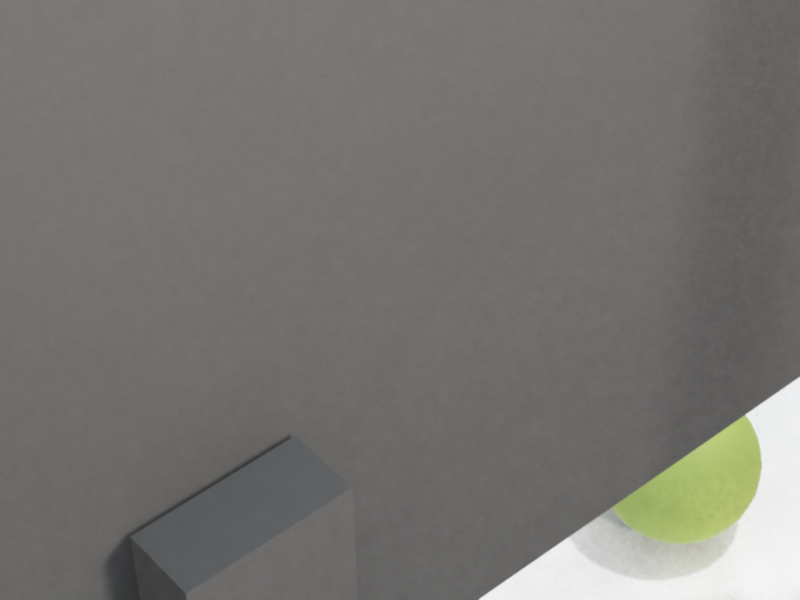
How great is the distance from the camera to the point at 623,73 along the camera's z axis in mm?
585

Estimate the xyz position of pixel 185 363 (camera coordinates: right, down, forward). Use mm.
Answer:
(-54, 16, 524)

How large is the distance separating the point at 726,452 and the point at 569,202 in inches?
11.41

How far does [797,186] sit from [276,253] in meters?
0.232

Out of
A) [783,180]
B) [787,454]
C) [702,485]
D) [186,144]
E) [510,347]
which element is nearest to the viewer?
[186,144]

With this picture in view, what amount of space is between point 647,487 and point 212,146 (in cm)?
41.9

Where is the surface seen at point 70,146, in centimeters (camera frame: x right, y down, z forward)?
(-7.3, -3.4, 45.7)

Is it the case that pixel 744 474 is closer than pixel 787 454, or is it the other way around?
pixel 744 474

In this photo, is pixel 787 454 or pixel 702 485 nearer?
pixel 702 485

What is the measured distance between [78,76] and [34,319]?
0.063 metres

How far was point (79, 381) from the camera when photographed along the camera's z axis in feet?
1.644

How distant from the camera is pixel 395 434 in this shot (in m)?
0.606

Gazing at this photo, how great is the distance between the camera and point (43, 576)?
532mm

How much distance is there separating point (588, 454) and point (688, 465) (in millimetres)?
178

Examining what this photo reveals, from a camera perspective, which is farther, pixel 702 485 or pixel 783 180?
pixel 702 485

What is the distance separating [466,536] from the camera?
26.22 inches

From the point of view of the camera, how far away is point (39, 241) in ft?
1.531

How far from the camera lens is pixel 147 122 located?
1.539ft

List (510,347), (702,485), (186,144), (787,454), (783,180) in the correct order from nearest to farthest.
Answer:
1. (186,144)
2. (510,347)
3. (783,180)
4. (702,485)
5. (787,454)

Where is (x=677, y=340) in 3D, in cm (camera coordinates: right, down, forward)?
(9.2, 1.3, 69.0)

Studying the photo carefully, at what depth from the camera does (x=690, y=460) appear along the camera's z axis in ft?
2.816

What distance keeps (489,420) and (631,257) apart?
67 millimetres

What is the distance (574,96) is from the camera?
0.575 meters
